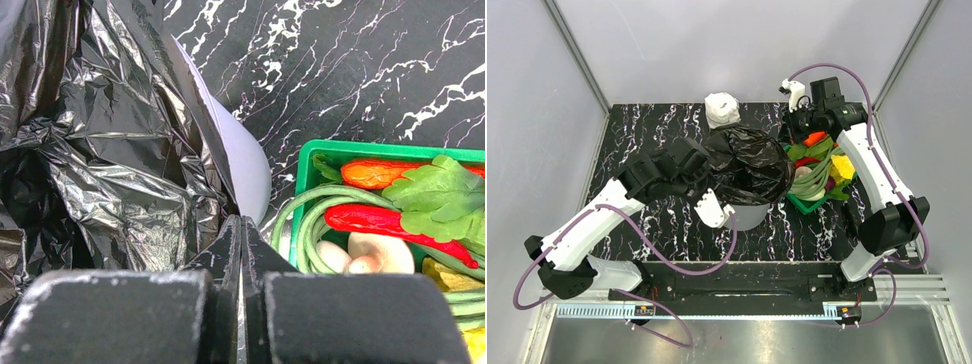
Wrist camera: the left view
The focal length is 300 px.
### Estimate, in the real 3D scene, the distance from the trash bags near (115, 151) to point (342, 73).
~30.4 centimeters

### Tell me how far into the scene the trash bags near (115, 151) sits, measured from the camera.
Around 20.1 centimeters.

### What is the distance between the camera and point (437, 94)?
About 35.1 centimeters.

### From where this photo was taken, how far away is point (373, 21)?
It's about 36.9 centimeters away.

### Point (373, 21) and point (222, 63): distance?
Best guess: 20.3 centimeters.

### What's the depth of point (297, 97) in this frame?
39.6 centimeters.

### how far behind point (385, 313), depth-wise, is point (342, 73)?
34.8 centimeters, approximately.

